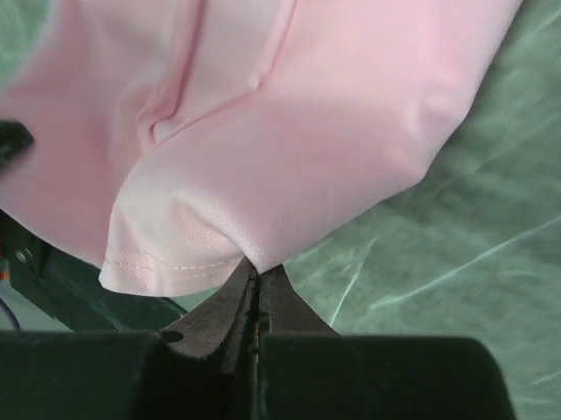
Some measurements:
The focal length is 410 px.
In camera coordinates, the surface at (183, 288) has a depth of 17 cm.
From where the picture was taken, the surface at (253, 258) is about 13 cm away.
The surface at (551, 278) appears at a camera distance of 20 cm.
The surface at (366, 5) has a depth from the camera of 18 cm.
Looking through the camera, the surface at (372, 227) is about 23 cm away.
